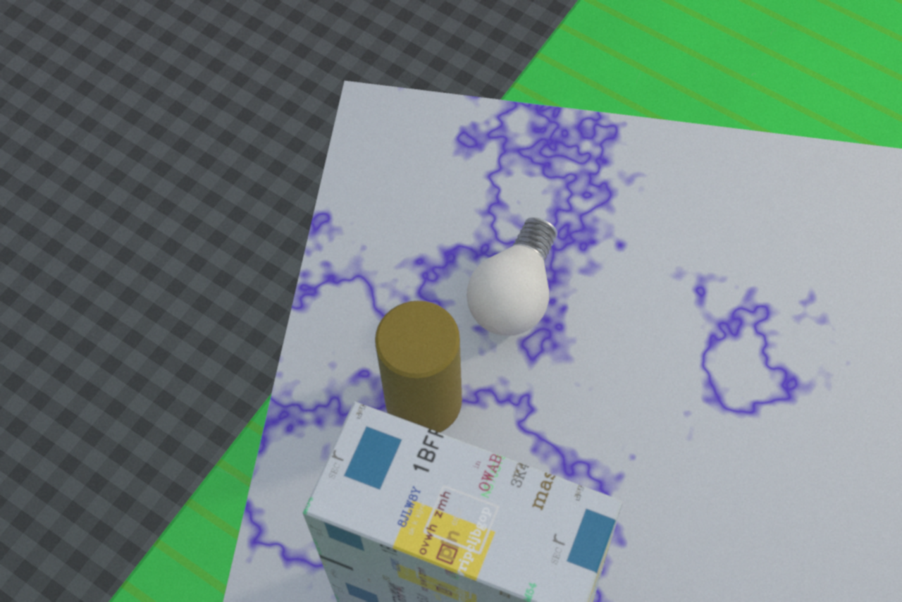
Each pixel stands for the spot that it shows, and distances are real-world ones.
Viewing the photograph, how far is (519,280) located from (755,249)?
12.6 centimetres

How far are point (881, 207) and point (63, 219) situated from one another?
1.200 metres

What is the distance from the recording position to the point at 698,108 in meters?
0.700

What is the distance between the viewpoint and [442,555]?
432mm

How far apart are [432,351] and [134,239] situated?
3.765 ft

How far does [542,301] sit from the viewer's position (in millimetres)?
625

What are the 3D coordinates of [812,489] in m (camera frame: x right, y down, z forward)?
(0.160, 0.083, 0.611)

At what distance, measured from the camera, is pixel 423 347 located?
0.567 metres

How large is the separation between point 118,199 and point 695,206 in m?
1.129

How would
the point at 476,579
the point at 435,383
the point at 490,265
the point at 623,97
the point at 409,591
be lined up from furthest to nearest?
the point at 623,97 → the point at 490,265 → the point at 435,383 → the point at 409,591 → the point at 476,579

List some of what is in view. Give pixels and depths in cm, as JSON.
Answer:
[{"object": "bulb", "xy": [514, 283], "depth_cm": 61.7}]

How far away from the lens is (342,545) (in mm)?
457

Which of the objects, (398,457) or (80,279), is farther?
(80,279)

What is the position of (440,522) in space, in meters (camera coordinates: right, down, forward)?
(-0.003, 0.070, 0.437)

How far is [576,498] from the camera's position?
439mm

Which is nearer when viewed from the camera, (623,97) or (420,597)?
(420,597)

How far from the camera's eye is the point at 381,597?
0.505 metres

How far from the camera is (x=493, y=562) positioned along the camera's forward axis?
1.413ft
